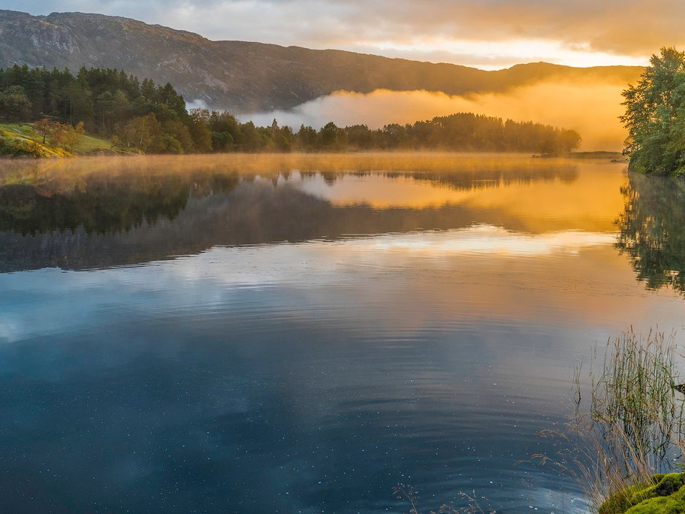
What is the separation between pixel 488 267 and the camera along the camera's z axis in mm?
27277

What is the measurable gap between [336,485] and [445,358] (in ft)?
20.6

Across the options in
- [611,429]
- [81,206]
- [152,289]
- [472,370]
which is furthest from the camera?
[81,206]

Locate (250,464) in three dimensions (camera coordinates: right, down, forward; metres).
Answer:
(-1.53, 3.45, 10.65)

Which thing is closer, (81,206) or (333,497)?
(333,497)

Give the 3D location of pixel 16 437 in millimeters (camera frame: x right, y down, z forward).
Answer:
(-5931, 3290, 11609)

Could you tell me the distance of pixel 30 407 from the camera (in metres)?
12.9

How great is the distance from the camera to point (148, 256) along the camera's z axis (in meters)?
29.4

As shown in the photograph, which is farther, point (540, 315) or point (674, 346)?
point (540, 315)

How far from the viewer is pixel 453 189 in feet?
238

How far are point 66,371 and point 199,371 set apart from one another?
10.3ft

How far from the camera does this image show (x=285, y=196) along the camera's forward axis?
6147 centimetres

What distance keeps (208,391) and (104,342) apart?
4.78 metres

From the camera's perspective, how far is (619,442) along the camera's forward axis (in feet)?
35.1

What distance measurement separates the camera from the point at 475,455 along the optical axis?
35.7 feet

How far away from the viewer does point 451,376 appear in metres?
14.4

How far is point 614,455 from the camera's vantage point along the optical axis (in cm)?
1080

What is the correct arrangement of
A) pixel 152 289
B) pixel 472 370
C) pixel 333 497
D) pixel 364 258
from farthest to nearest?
pixel 364 258 → pixel 152 289 → pixel 472 370 → pixel 333 497

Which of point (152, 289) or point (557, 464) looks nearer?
point (557, 464)

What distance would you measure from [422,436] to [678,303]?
1390 centimetres

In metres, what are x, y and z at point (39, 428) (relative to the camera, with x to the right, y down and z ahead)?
(-5.70, 3.23, 11.99)

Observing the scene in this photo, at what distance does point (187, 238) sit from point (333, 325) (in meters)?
18.7

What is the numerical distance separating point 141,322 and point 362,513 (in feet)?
37.7
